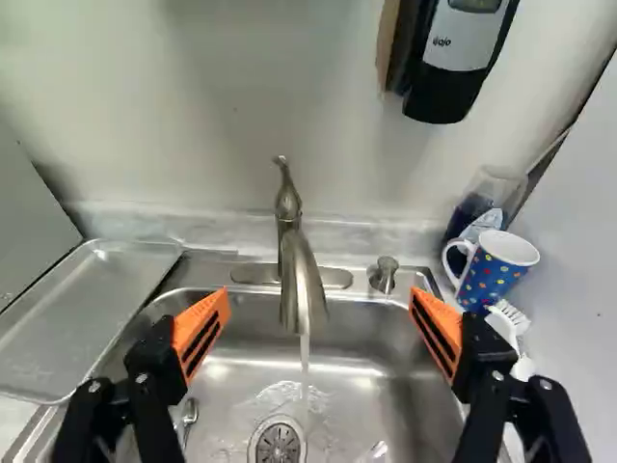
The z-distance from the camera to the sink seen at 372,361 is 20.8 in.
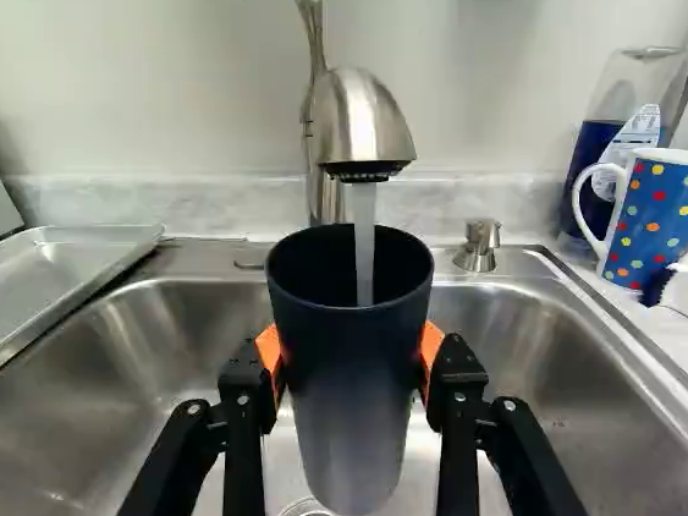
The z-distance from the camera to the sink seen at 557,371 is 11.8 in.
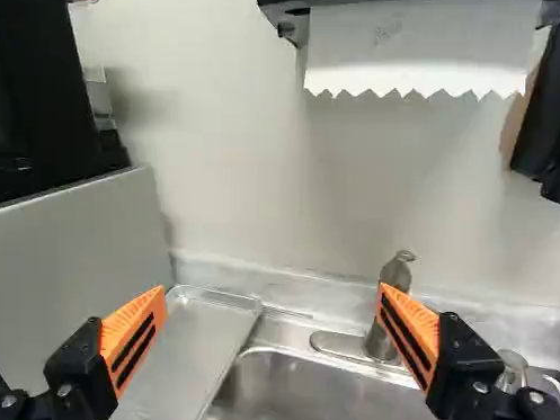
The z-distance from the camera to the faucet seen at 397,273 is 16.7 in.
